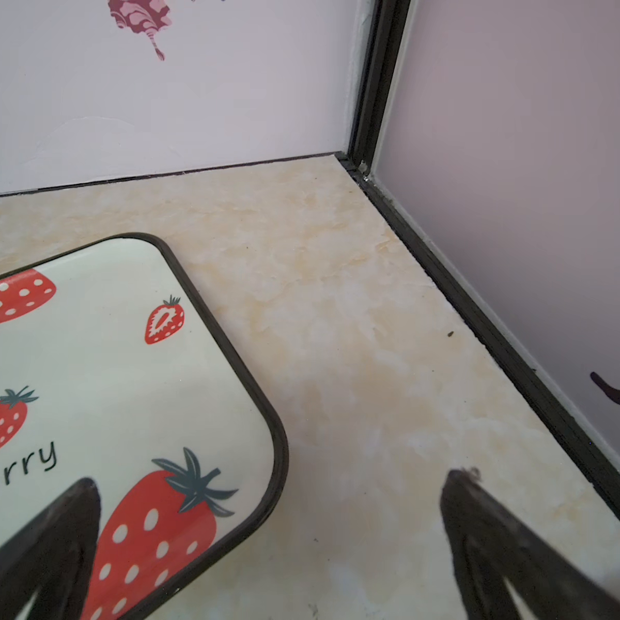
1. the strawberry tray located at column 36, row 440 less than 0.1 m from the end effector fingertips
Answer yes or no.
no
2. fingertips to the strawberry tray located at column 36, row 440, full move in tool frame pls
0.144 m to the left / 0.088 m down / 0.097 m forward
